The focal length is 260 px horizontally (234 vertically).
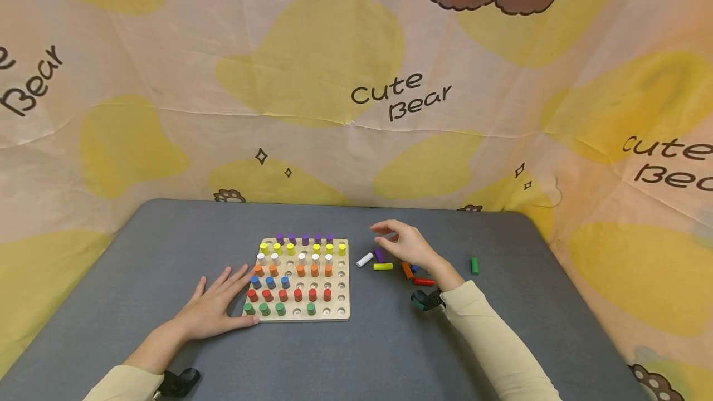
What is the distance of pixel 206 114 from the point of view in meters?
0.48

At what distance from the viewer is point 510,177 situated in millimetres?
676

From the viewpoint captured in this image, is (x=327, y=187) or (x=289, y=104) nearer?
(x=289, y=104)

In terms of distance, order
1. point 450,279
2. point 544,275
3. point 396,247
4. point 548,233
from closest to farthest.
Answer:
point 450,279
point 396,247
point 544,275
point 548,233

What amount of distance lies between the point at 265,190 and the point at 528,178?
67.6 cm

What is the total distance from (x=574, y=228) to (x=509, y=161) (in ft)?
0.70

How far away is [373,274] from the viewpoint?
56.0cm

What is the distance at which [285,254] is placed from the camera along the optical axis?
55.8 cm

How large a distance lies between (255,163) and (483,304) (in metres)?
0.53

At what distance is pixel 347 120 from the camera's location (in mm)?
501

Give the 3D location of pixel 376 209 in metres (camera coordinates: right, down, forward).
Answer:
(0.044, 0.030, 0.715)

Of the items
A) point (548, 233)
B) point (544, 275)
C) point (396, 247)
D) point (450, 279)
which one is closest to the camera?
point (450, 279)

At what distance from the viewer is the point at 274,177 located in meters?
0.62

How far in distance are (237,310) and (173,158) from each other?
375 millimetres

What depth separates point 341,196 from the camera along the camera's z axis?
66.0 cm

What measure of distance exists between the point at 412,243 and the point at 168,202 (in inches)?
24.17

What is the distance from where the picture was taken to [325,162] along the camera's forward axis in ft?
1.92

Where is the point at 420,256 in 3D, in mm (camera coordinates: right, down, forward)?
(105, 109, 458)

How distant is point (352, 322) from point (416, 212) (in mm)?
358

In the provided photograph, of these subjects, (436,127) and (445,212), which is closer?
(436,127)

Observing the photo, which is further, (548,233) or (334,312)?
(548,233)

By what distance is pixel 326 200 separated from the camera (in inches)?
26.51

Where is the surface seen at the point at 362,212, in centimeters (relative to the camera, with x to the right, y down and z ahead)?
(0.4, 3.8, 70.0)
